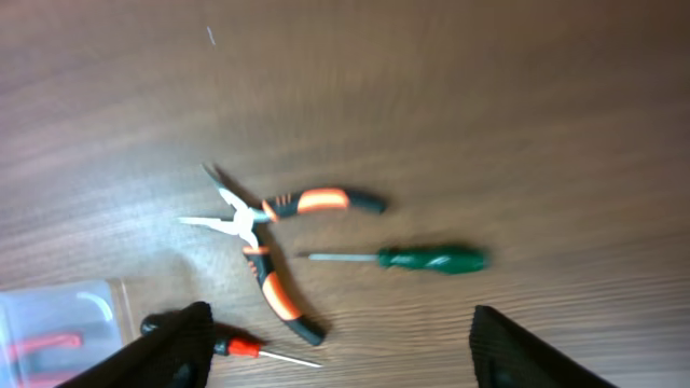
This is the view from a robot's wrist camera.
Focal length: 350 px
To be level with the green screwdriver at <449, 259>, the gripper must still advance 5 inches.
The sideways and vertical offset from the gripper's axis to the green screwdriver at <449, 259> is 3 inches right and 3 inches down.
